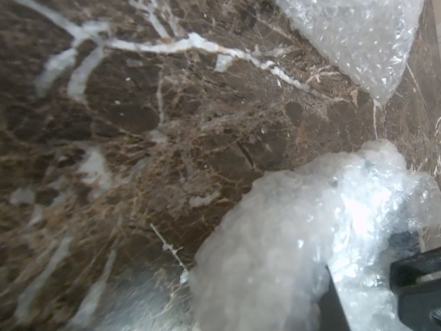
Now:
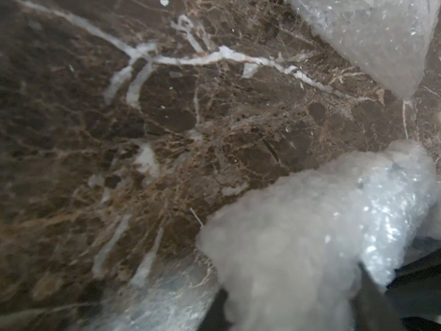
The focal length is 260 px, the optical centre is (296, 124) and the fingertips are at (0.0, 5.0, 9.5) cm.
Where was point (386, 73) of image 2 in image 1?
[366, 75]
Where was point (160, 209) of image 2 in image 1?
[112, 227]
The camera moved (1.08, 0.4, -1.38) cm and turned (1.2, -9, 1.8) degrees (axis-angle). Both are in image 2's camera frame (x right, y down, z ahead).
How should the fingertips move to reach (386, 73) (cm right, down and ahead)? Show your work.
In image 1: (366, 75)
Lens distortion: small
Without the rotation = (366, 75) rotated by (-1.2, 9, -1.8) degrees = (410, 75)
Disparity in x = 410 - 386 = 24 px
Pixels from centre = 410 - 296 = 114 px
Depth = (focal length * move right - pixels from centre * move ahead) / disparity = (260 * 1.08 - 114 * (-1.38)) / 24 = (280.8 - (-157.32)) / 24 = 438.12 / 24 = 18.3 cm
Right of the camera: about 6.3 cm
Down from the camera: about -3.3 cm
Offset = (right, down, depth) - fingertips = (6.3, -3.3, 18.3) - (0.0, 5.0, 9.5) = (6.3, -8.3, 8.8) cm
Between the fingers? no
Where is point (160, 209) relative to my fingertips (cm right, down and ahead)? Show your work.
In image 1: (112, 227)
Lens distortion: small
Without the rotation = (112, 227) rotated by (-1.2, 9, -1.8) degrees = (169, 228)
Disparity in y = 228 - 209 = 19 px
Pixels from centre = 228 - 124 = 104 px
Depth = (focal length * move down - pixels from centre * move ahead) / disparity = (260 * 0.4 - 104 * (-1.38)) / 19 = (104 - (-143.52)) / 19 = 247.52 / 19 = 13.0 cm
Right of the camera: about -6.7 cm
Down from the camera: about 4.0 cm
Offset = (right, down, depth) - fingertips = (-6.7, 4.0, 13.0) - (0.0, 5.0, 9.5) = (-6.7, -1.0, 3.5) cm
Between the fingers? no
